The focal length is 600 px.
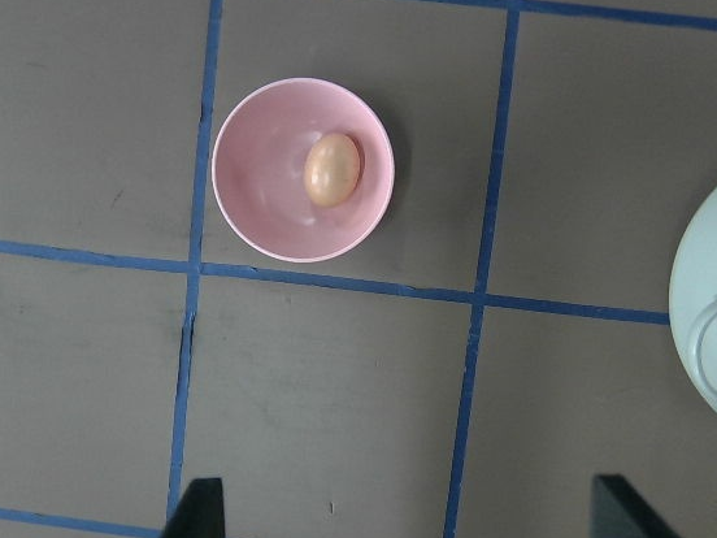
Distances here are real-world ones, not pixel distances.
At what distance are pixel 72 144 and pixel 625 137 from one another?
45.2 cm

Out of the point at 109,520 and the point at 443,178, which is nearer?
the point at 443,178

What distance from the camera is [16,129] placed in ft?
1.642

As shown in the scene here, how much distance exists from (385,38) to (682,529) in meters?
0.478

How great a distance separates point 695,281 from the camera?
0.415m

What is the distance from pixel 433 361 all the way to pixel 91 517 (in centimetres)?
32.9

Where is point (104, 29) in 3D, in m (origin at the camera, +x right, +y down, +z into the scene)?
(-0.207, -0.196, 0.491)

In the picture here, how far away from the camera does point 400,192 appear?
49.3 cm

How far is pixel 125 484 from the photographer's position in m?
0.521

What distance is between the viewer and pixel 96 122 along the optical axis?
1.631 ft

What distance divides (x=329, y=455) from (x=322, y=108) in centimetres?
28.6

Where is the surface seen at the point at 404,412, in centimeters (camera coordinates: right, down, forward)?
(3.9, 12.1, 50.6)

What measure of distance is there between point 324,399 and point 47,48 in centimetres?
37.0

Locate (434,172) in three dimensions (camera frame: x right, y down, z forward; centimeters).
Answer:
(6.2, -7.9, 49.0)

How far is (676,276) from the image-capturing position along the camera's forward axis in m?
0.442

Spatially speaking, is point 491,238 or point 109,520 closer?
point 491,238

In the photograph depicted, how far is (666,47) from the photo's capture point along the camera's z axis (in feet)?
1.555

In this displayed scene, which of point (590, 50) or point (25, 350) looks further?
point (25, 350)

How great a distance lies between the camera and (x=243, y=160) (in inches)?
18.45

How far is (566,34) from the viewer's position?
1.563 feet

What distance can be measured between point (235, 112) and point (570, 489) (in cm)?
40.8
